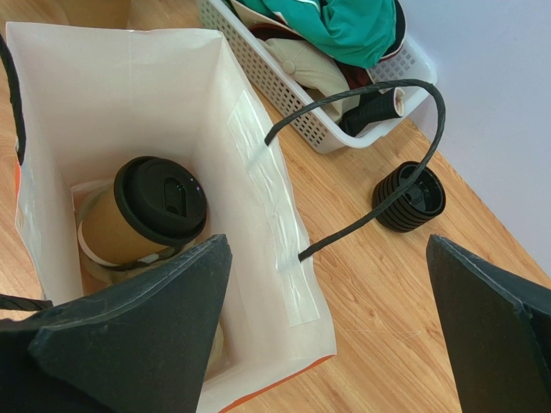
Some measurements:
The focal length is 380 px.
(1) If a crop mistakenly cut the round black plastic lid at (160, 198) out of the photo, which half was removed, right or left?
(a) left
(b) right
Solution: a
(2) For the longest reach from an image edge to the round black plastic lid, should the arm enter from the right or left edge?
(a) left
(b) right
Solution: b
(3) To keep clear of the takeout coffee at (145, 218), which way should the gripper head, right or left, from the camera's view?
(a) left
(b) right
Solution: b
